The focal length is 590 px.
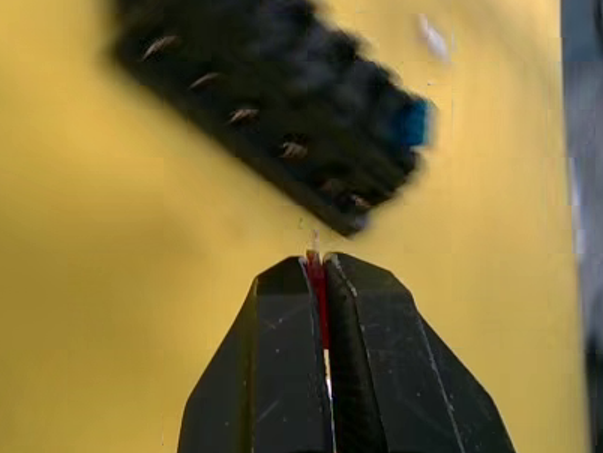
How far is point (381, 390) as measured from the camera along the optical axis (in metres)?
0.07

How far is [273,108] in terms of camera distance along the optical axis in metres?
0.17

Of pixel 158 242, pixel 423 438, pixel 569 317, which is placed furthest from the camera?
pixel 569 317

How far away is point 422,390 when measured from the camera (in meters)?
0.07

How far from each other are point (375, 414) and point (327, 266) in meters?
0.03

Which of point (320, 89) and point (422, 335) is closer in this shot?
point (422, 335)

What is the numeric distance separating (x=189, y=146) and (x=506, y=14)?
303 millimetres

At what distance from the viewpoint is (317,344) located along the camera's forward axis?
71mm

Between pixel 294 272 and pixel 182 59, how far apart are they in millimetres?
98

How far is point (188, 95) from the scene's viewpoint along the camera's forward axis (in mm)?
167

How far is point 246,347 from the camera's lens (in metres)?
0.07

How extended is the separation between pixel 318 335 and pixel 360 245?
14.1cm

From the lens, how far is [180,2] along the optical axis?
0.15m

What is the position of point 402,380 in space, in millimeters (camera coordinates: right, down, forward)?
(11, 17, 66)

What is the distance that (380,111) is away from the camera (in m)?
0.19

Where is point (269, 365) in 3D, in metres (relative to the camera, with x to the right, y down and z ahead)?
(-0.004, 0.016, 0.067)

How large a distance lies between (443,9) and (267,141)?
0.642ft

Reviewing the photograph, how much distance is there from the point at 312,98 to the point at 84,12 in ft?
0.23

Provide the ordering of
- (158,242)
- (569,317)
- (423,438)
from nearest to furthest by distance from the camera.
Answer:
1. (423,438)
2. (158,242)
3. (569,317)

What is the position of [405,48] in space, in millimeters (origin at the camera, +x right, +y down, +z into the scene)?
(48, -84, 279)

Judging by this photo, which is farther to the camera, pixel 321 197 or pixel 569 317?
pixel 569 317

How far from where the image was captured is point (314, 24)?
175 millimetres

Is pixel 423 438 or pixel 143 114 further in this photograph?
pixel 143 114
